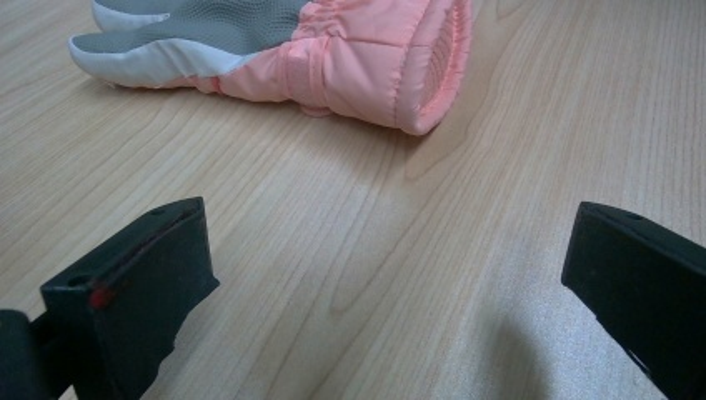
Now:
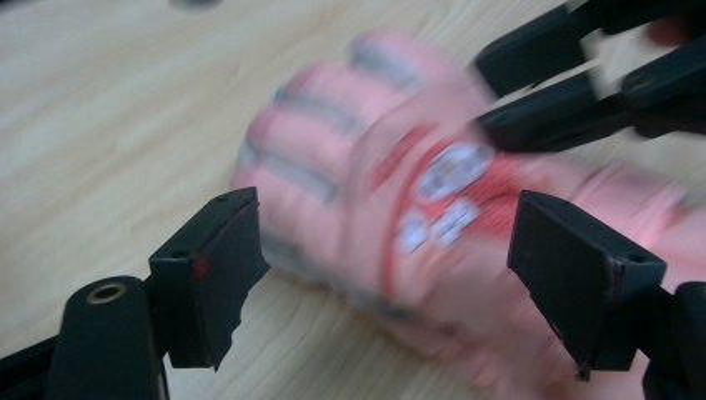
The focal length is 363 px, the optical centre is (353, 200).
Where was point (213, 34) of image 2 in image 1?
out of view
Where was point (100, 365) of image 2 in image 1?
on the gripper
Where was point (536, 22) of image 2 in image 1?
moved
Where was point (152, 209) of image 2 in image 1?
[20, 85]
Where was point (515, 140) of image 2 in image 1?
moved
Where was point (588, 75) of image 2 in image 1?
moved
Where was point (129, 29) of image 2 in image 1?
out of view
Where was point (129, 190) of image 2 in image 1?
out of view
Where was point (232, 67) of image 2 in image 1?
out of view
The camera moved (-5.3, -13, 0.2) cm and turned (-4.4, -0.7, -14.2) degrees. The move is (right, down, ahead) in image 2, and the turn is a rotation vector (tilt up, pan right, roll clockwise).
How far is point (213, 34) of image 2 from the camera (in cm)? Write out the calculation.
Same point in image 1: out of view, so can't triangulate
Depth by eye ≈ 27.6 cm
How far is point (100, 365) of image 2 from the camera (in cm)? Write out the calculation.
Same point in image 1: it moves with the camera, so can't triangulate
Depth by eye ≈ 5.0 cm
